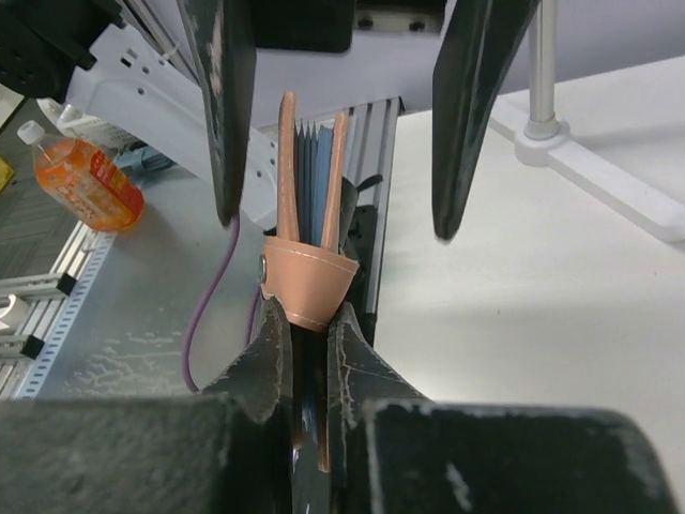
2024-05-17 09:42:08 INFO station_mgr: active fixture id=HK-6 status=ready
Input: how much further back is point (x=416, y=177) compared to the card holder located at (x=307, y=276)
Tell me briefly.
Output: by 47.1 cm
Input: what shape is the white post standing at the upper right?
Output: a thin upright cylinder
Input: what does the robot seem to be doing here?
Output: it seems to be gripping a small item and holding it up over a work table.
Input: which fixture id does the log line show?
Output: the log line shows fixture id HK-6.
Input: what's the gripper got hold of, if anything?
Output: it's pinching a tan, leather-looking holder with bluish-grey pleats inside.
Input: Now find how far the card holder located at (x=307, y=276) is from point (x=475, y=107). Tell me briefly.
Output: 6.9 cm
